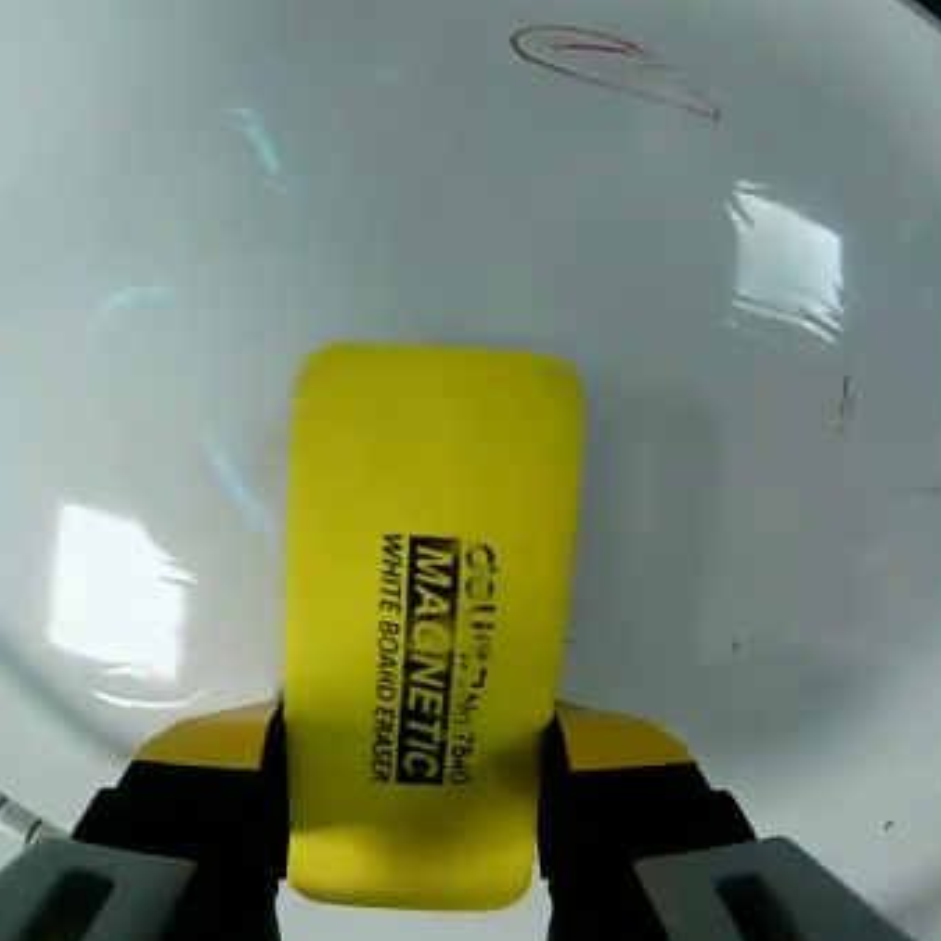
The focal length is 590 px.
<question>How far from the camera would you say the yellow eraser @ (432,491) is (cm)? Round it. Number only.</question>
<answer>9</answer>
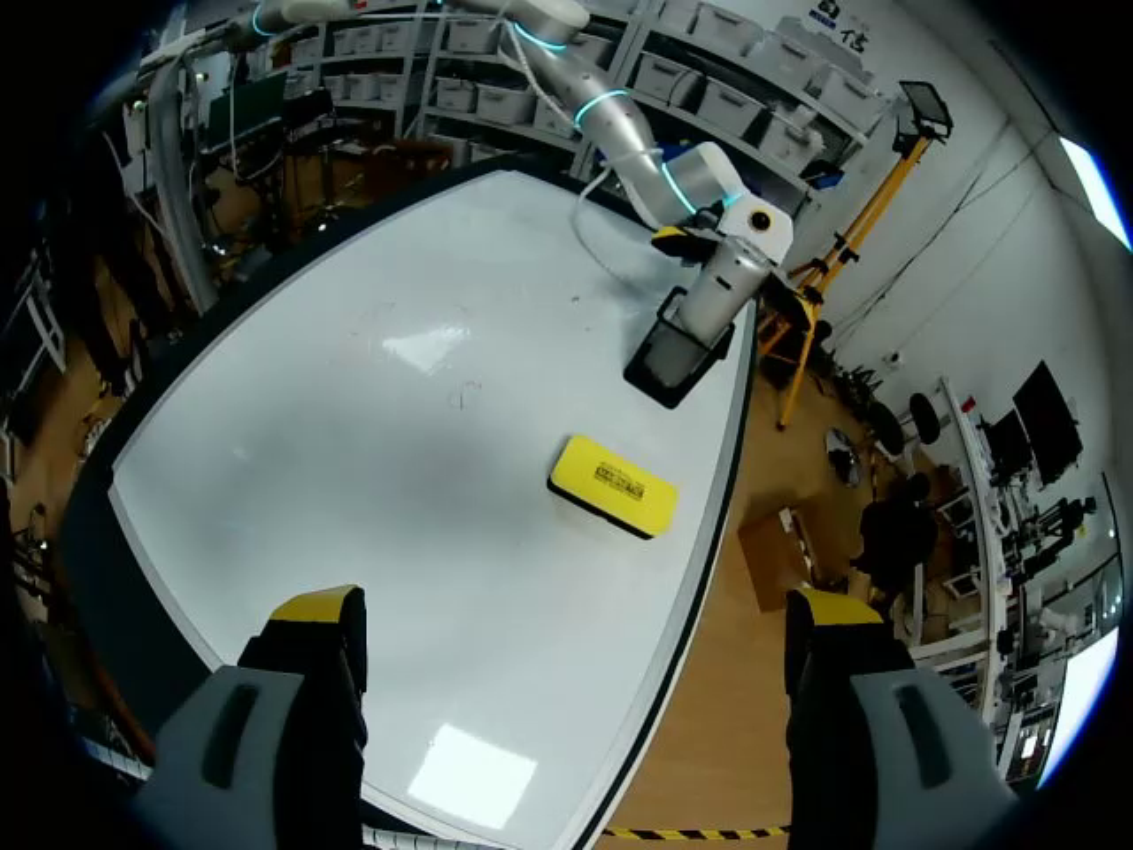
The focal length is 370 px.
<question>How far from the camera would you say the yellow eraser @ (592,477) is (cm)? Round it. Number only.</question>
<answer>31</answer>
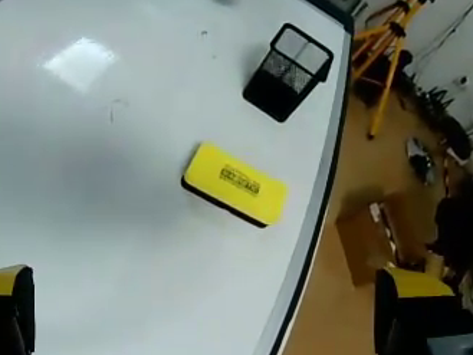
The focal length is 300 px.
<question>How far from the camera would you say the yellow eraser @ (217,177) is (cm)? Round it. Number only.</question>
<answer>31</answer>
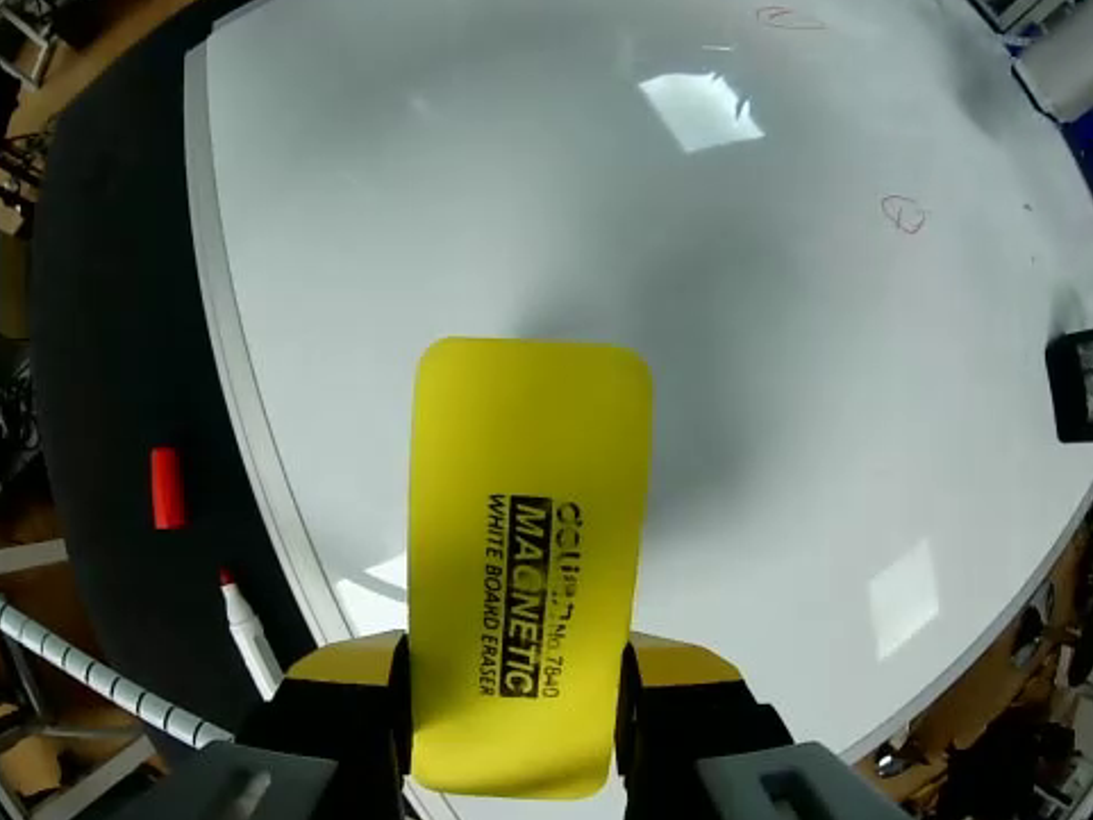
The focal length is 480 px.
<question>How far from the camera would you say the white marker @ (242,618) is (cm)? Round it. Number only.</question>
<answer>17</answer>
